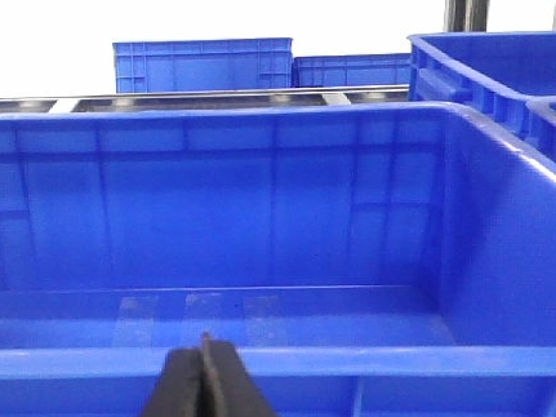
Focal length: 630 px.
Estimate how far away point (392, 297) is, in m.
0.538
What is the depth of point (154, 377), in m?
0.215
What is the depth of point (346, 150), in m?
0.503
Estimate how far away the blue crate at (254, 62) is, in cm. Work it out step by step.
Actual span ≈ 42.6 cm
Edges: (117, 68), (292, 62)
Span in the image = sqrt((292 - 117)^2 + (68 - 62)^2) = 175 px
Distance from the camera = focal length * actual span / span in the image = 630 * 42.6 / 175 = 153.4 cm
